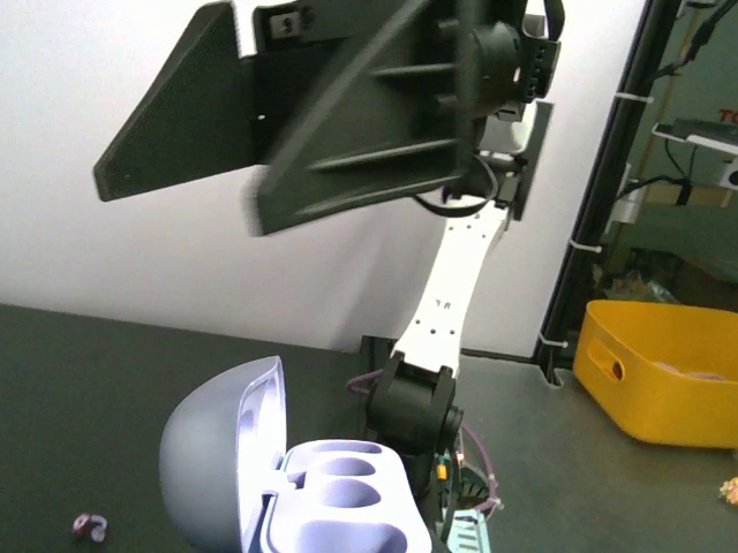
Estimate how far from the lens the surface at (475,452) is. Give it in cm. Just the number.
61.7
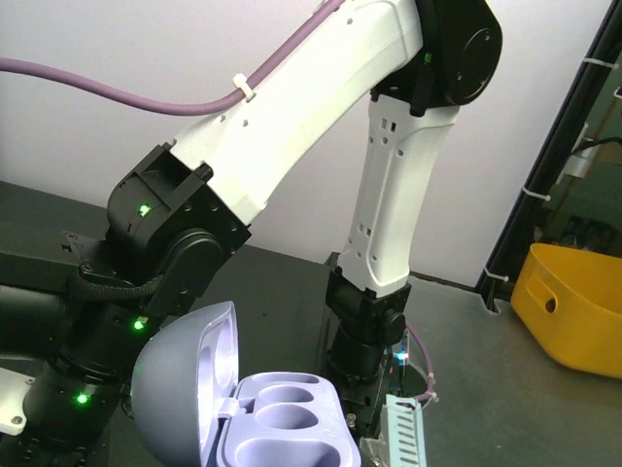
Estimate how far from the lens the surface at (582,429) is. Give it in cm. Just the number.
55.2
